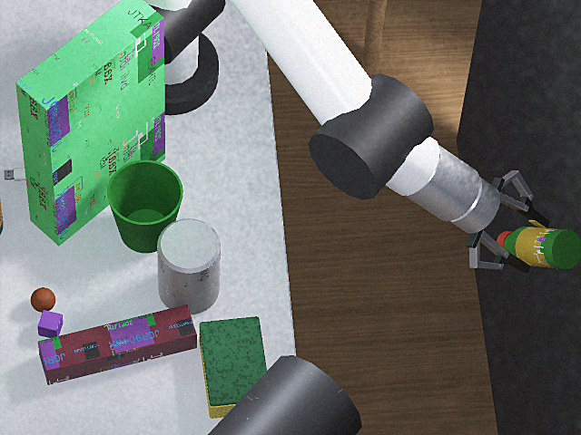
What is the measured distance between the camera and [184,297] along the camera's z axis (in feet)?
9.187

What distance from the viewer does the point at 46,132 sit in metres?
2.668

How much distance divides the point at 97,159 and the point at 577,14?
598 mm

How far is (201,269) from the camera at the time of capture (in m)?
2.751

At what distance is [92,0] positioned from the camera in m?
3.074

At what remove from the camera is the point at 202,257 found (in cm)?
275.6

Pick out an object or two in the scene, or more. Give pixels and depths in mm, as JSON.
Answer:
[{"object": "box", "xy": [92, 115], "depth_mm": 2718}, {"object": "bottle", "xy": [543, 246], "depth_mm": 2666}]

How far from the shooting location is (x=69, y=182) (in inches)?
109.77

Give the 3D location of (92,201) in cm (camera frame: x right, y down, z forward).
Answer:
(-24.0, -1.9, 287.1)

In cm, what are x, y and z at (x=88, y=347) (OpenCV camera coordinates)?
(-23.6, 15.2, 277.4)

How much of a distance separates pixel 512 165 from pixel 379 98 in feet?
2.708

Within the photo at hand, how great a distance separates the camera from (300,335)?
3.664m

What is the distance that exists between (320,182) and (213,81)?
0.850 meters

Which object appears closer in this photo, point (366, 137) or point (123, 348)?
point (366, 137)

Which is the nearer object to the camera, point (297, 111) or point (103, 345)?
point (103, 345)

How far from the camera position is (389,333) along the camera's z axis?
3.672m

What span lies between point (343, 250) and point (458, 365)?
0.875 feet

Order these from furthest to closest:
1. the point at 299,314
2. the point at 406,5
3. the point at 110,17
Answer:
the point at 406,5
the point at 299,314
the point at 110,17
